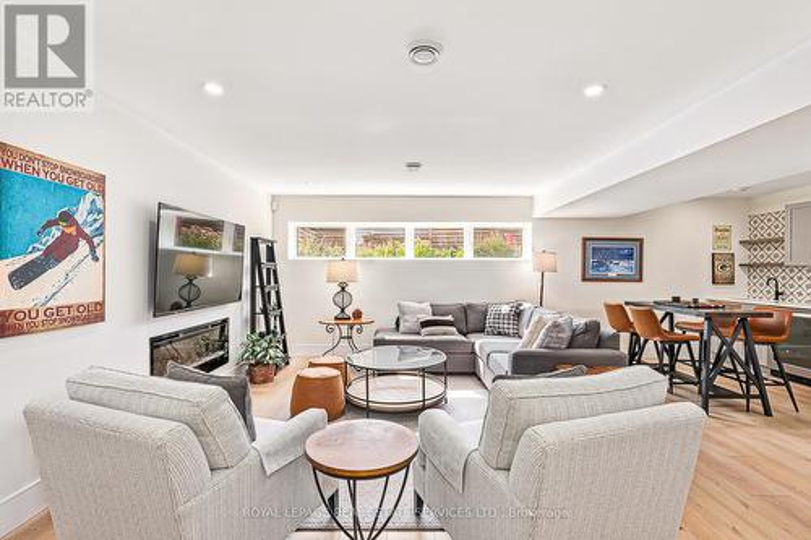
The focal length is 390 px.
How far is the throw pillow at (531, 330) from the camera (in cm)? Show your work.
Endpoints: (542, 316), (524, 349)
Physical size ~ 37.1 cm
Size in the image = sqrt((542 - 524)**2 + (349 - 316)**2) = 38 px
Depth = focal length * physical size / size in the image = 390 * 37.1 / 38 = 380.8 cm
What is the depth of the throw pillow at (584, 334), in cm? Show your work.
Endpoints: (571, 333), (600, 333)
Physical size ~ 27.0 cm
Size in the image = 600 - 571 = 29 px
Depth = focal length * physical size / size in the image = 390 * 27.0 / 29 = 363.1 cm
